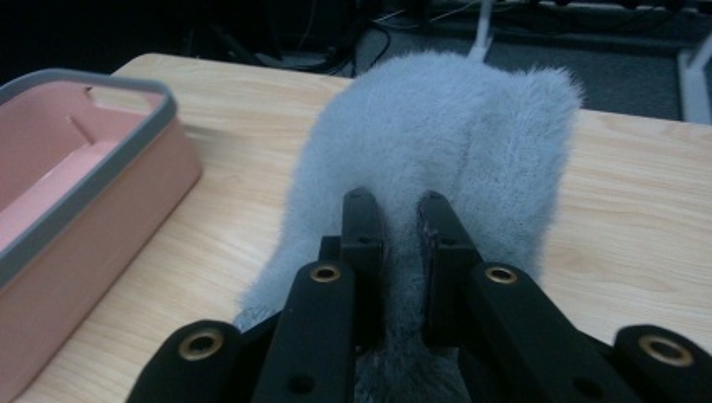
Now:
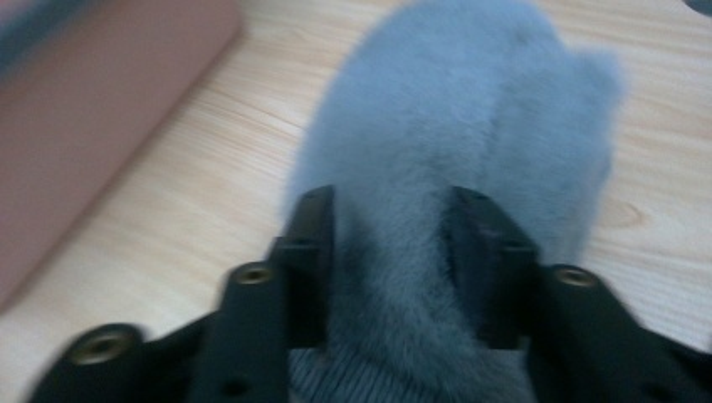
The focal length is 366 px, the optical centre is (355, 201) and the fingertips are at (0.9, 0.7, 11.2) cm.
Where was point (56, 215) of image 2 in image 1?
[64, 322]
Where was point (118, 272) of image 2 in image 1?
[107, 360]
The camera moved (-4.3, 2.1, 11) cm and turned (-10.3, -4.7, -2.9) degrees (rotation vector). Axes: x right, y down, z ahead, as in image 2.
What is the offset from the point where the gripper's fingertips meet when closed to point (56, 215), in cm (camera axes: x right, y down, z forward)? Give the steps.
Same point in image 1: (64, 322)
Lens distortion: small
Corrected for the turn = (64, 322) rotated by (10.3, 4.7, 2.9) degrees = (116, 235)
Parallax in x = 116 - 56 = 60 px
Pixels from centre = 116 - 355 = -239 px
Depth = (focal length * move right - pixels from centre * move ahead) / parallax = (366 * (-4.3) - (-239) * 11) / 60 = (-1573.8 - (-2629)) / 60 = 1055.2 / 60 = 17.6 cm
Right of the camera = (x - centre x) * depth / focal length = (56 - 355) * 17.6 / 366 = -14.4 cm
Down from the camera = (y - centre y) * depth / focal length = (215 - 201) * 17.6 / 366 = 0.7 cm
From the fingertips = (right, down, depth) - fingertips = (-14.4, 0.7, 17.6) - (0.9, 0.7, 11.2) = (-15.3, 0.0, 6.4) cm
Between the fingers? no
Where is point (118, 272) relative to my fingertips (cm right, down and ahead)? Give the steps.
Same point in image 1: (107, 360)
Lens distortion: small
Corrected for the turn = (107, 360) rotated by (10.3, 4.7, 2.9) degrees = (155, 271)
Parallax in x = 155 - 118 = 37 px
Pixels from centre = 155 - 355 = -200 px
Depth = (focal length * move right - pixels from centre * move ahead) / parallax = (366 * (-4.3) - (-200) * 11) / 37 = (-1573.8 - (-2200)) / 37 = 626.2 / 37 = 16.9 cm
Right of the camera = (x - centre x) * depth / focal length = (118 - 355) * 16.9 / 366 = -10.9 cm
Down from the camera = (y - centre y) * depth / focal length = (272 - 201) * 16.9 / 366 = 3.3 cm
From the fingertips = (right, down, depth) - fingertips = (-10.9, 3.3, 16.9) - (0.9, 0.7, 11.2) = (-11.8, 2.6, 5.7) cm
Between the fingers? no
